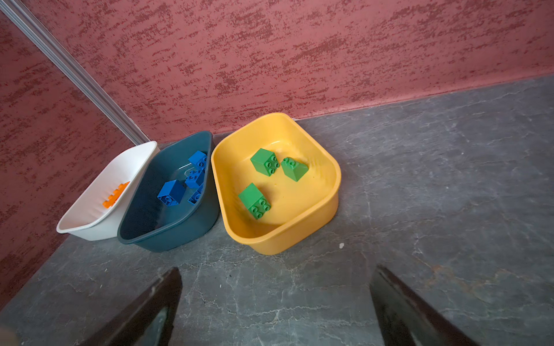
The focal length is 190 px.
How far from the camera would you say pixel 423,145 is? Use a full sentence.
The depth of pixel 423,145 is 29.8 centimeters.

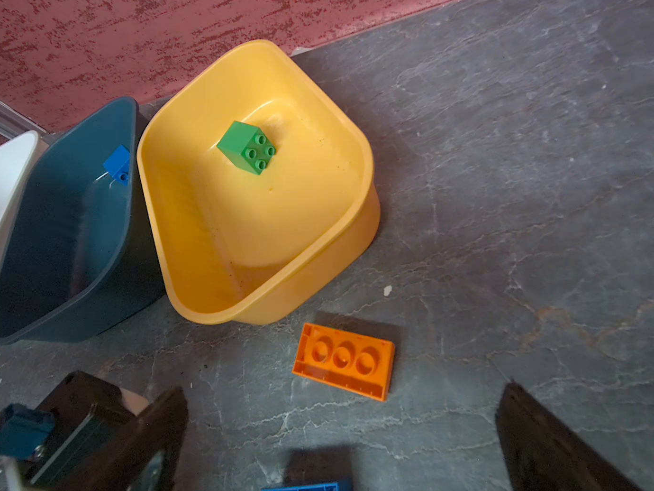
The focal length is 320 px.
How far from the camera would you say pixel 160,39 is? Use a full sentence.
The depth of pixel 160,39 is 42.1 centimeters.

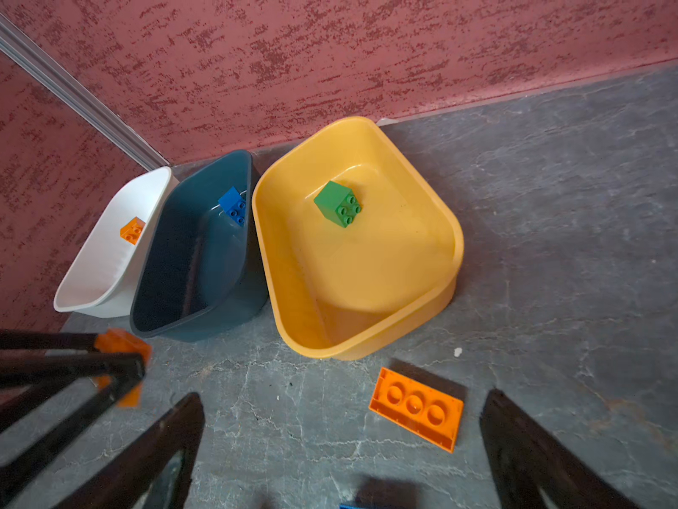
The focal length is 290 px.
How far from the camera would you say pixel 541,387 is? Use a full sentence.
The depth of pixel 541,387 is 20.1 centimeters.

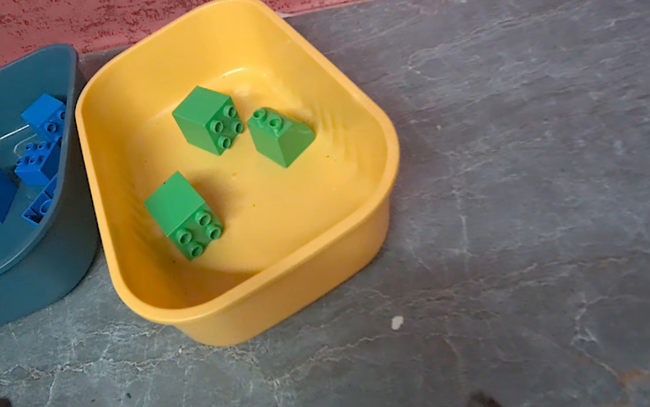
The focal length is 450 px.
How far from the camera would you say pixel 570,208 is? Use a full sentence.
The depth of pixel 570,208 is 27.2 centimeters.

